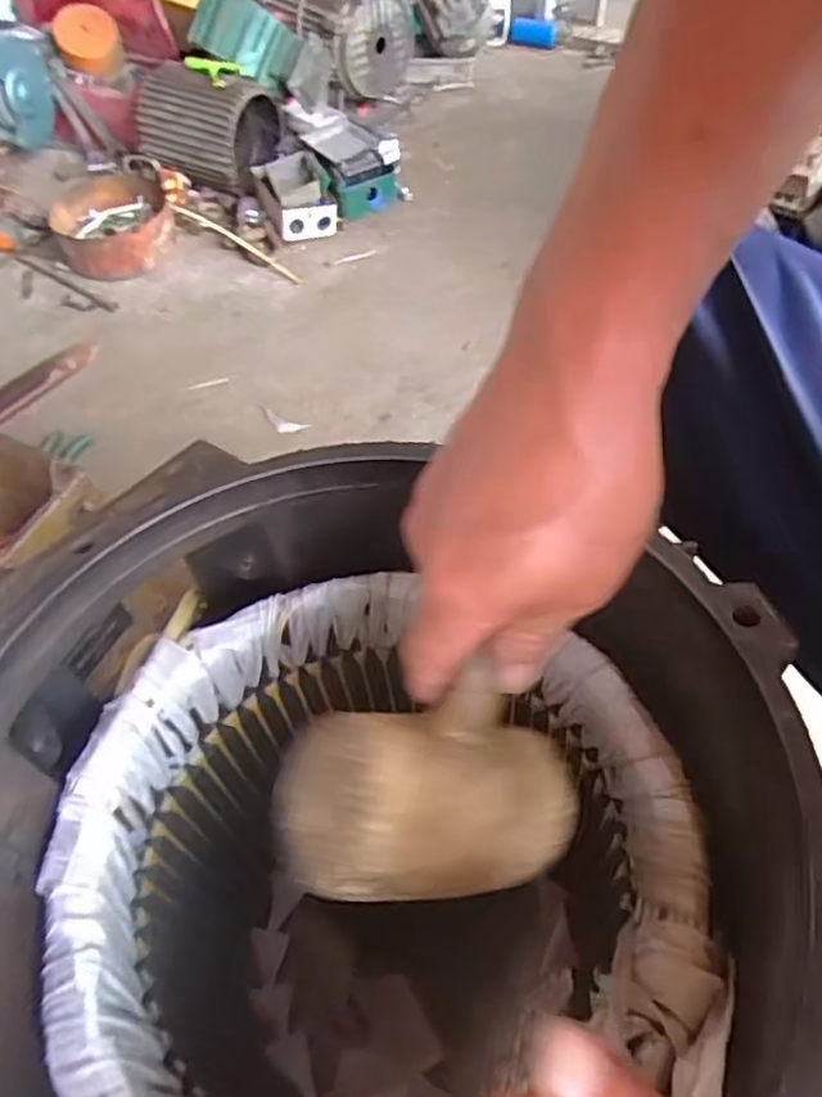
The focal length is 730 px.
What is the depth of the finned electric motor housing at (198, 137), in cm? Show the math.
Opposite edges: (133, 110), (279, 146)
Real span ~ 26.2 cm
Span in the image = sqrt((279 - 133)**2 + (146 - 110)**2) = 150 px
Depth = focal length * real span / span in the image = 730 * 26.2 / 150 = 127.5 cm
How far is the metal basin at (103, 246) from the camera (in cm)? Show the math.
Opposite edges: (48, 222), (173, 222)
Real span ~ 21.1 cm
Span in the image = 173 - 48 = 125 px
Depth = focal length * real span / span in the image = 730 * 21.1 / 125 = 123.2 cm
